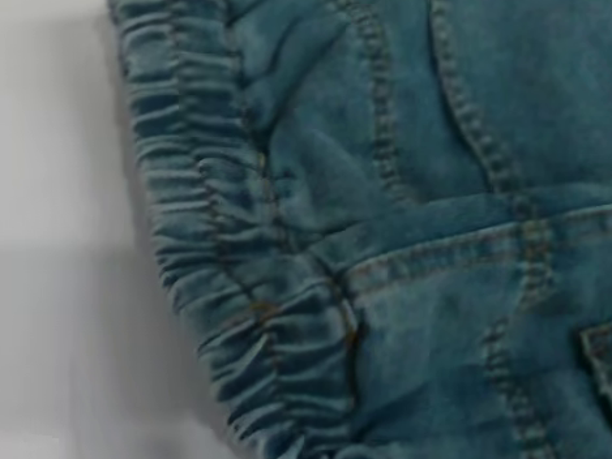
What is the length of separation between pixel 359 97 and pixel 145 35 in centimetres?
7.8

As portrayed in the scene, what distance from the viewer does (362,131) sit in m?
0.282

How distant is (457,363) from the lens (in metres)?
0.246

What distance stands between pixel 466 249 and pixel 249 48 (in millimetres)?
105

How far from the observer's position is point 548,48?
13.10 inches

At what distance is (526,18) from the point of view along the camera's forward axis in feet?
1.098

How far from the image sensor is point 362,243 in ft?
0.762

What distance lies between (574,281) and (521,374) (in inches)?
1.34

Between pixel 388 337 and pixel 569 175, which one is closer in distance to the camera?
pixel 388 337

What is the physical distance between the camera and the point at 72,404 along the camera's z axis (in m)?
0.221

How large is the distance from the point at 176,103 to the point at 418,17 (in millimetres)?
107

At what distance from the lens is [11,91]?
0.856ft

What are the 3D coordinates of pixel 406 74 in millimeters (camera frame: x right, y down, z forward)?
(37, -57, 301)

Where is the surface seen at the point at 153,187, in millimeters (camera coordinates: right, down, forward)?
(-47, -13, 245)

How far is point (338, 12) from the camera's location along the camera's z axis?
29.9cm

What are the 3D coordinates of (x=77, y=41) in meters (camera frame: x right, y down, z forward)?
(-0.080, -0.066, 0.277)

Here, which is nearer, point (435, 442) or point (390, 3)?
point (435, 442)

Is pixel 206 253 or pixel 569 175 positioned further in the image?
pixel 569 175

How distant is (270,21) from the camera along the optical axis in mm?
287

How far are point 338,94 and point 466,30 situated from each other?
0.228 ft

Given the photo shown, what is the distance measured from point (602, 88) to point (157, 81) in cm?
18.3
